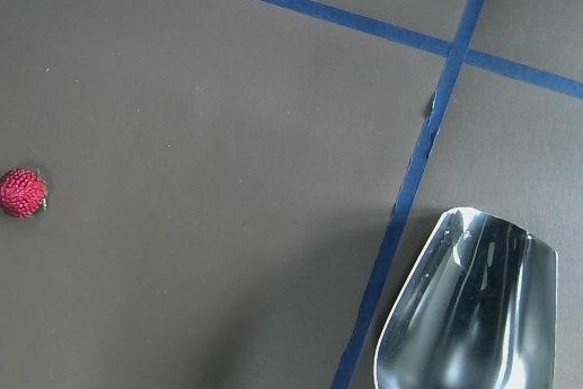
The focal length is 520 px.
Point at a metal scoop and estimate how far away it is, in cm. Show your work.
Position in the image: (466, 351)
Edges: (380, 337), (553, 344)
Size in pixels = √((553 − 380)² + (344 − 337)²) = 173 px
Physical size ≈ 9.9 cm
Depth = focal length × physical size / size in pixels = 520 × 9.9 / 173 = 29.8 cm
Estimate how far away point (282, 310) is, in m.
0.338
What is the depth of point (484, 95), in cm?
33.1
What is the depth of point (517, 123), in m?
0.328
